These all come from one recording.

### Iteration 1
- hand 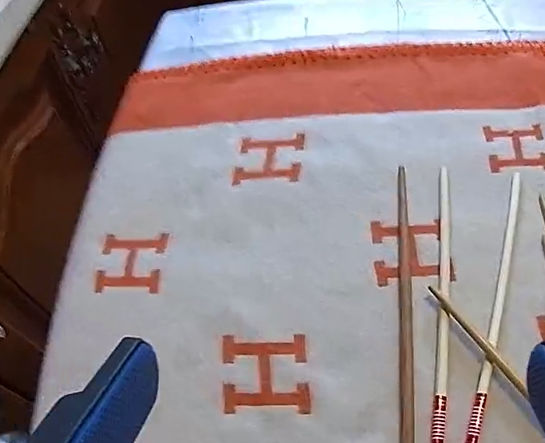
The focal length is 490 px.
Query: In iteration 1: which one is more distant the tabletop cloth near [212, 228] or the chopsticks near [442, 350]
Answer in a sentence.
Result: Seen from the camera, of the tabletop cloth near [212, 228] and the chopsticks near [442, 350] the further one is the tabletop cloth.

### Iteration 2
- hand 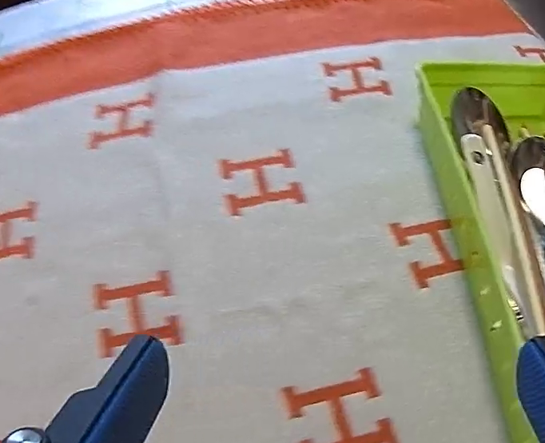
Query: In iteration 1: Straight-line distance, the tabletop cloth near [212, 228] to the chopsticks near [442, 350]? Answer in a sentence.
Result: The vector from the tabletop cloth near [212, 228] to the chopsticks near [442, 350] has a length of 15.7 centimetres.
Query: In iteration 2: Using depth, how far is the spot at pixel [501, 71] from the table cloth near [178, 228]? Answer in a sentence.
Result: The direct distance between the spot at pixel [501, 71] and the table cloth near [178, 228] works out to 23.4 centimetres.
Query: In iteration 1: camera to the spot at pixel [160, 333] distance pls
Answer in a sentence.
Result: The camera is separated from the spot at pixel [160, 333] by 27.3 centimetres.
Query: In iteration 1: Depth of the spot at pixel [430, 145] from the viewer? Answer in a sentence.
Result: The spot at pixel [430, 145] lies at roughly 32.4 centimetres from the camera.
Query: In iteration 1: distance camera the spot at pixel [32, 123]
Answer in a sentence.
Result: The photo places the spot at pixel [32, 123] at a depth of 47.3 centimetres.
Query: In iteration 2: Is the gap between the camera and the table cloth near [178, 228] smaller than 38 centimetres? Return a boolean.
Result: true
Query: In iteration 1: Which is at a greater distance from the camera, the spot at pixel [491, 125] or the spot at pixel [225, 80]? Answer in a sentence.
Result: Of the spot at pixel [491, 125] and the spot at pixel [225, 80], the one with the larger depth is the spot at pixel [225, 80].
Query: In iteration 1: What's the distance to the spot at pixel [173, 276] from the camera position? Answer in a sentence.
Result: The range from the camera to the spot at pixel [173, 276] is 29.5 centimetres.
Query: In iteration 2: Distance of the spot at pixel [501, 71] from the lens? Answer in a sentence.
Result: Along the camera's viewing axis, the spot at pixel [501, 71] is 29.6 centimetres out.
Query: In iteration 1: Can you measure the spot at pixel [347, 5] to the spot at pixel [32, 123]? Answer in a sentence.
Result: The distance from the spot at pixel [347, 5] to the spot at pixel [32, 123] is 34.7 centimetres.
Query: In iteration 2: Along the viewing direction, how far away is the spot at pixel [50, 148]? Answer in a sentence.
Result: From where the picture was taken, the spot at pixel [50, 148] is about 32.9 centimetres away.
